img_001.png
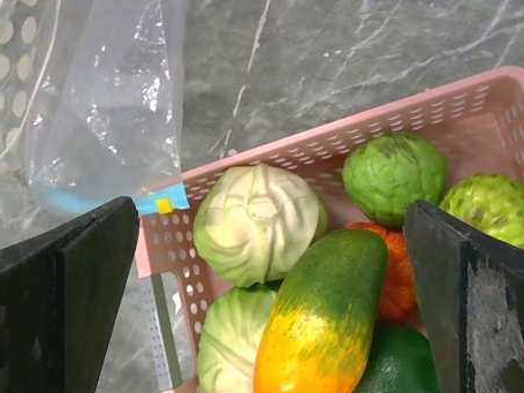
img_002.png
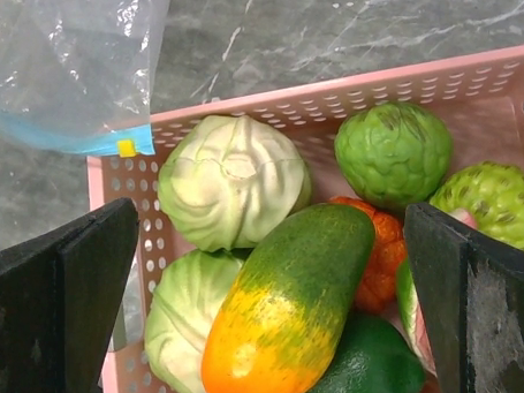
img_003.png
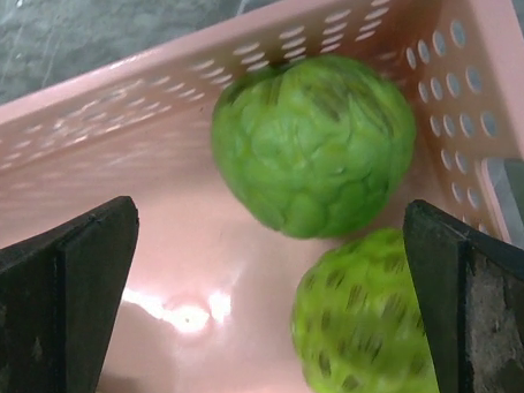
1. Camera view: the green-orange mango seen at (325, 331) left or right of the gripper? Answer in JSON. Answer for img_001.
{"value": "right"}
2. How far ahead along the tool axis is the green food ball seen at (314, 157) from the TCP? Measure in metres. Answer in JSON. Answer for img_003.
{"value_m": 0.006}
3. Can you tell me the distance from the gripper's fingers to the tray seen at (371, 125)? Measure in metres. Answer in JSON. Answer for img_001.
{"value_m": 0.178}
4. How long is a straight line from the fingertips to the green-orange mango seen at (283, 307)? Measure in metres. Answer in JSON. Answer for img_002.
{"value_m": 0.082}
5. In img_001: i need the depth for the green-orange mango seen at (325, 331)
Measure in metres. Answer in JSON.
{"value_m": 0.242}
